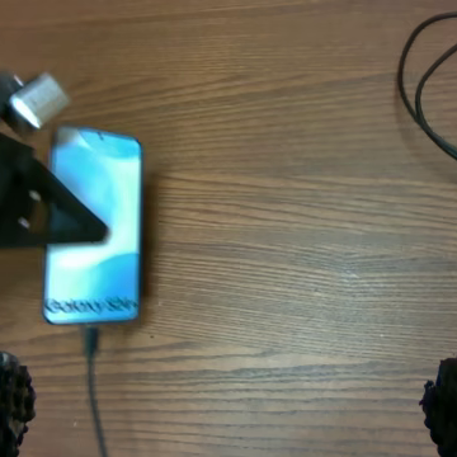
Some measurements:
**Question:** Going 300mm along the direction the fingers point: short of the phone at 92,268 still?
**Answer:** Nope.

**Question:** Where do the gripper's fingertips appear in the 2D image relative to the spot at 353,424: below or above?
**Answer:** Above.

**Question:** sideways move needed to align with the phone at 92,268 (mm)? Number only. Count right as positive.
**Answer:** -115

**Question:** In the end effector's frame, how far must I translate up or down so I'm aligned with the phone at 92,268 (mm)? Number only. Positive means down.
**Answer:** 93

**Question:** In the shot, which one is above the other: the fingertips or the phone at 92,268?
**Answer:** The phone at 92,268.

